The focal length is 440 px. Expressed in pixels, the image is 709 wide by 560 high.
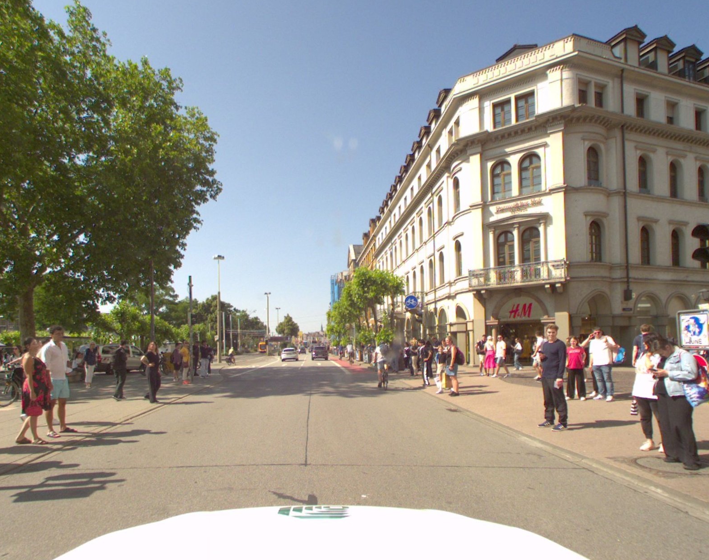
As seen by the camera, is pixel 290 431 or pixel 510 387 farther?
pixel 510 387

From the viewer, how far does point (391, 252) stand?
4944 centimetres

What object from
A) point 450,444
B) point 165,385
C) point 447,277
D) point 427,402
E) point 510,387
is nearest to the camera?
point 450,444

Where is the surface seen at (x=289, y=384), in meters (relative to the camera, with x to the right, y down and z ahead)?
(-2.61, 4.04, 16.51)

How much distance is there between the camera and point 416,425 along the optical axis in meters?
8.29

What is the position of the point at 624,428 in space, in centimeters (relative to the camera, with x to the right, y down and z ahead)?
(455, 255, 772)

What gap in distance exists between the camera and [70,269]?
733 inches

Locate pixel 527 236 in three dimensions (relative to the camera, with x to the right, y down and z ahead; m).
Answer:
(9.98, -2.37, 27.63)

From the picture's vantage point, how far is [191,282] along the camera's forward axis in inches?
722

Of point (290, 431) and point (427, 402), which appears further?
point (427, 402)

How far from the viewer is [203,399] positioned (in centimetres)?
1186

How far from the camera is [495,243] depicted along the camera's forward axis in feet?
85.2

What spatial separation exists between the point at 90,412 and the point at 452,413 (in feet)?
28.1

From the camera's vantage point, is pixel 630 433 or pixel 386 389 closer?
pixel 630 433

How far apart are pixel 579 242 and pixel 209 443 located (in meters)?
23.0

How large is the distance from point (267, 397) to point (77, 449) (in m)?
6.31

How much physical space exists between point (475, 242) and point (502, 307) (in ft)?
13.0

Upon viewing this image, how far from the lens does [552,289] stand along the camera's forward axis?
23.5 meters

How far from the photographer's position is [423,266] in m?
36.1

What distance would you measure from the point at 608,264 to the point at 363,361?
18.1 m

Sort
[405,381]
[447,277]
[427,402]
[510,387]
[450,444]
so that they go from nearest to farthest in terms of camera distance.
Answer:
[450,444], [427,402], [510,387], [405,381], [447,277]

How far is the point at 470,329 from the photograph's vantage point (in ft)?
86.2

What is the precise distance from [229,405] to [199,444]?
170 inches
